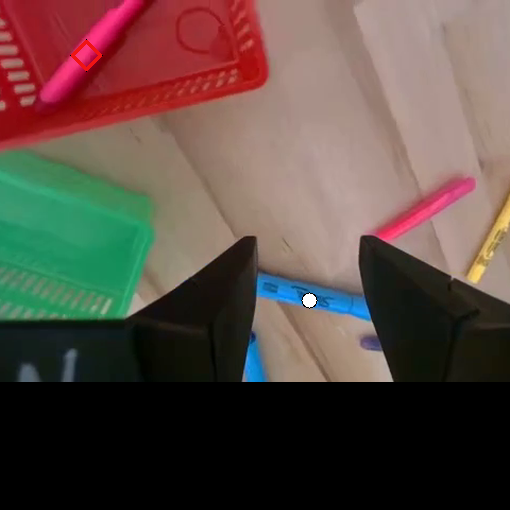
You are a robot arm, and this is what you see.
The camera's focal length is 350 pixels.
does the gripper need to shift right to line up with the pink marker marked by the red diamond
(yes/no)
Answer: No
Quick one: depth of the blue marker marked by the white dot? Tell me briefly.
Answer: Close to 26.4cm.
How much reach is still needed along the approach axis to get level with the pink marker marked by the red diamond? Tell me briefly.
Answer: 11.1cm ahead.
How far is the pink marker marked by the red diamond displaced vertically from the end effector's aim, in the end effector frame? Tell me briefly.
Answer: Estimate: 6.3cm up.
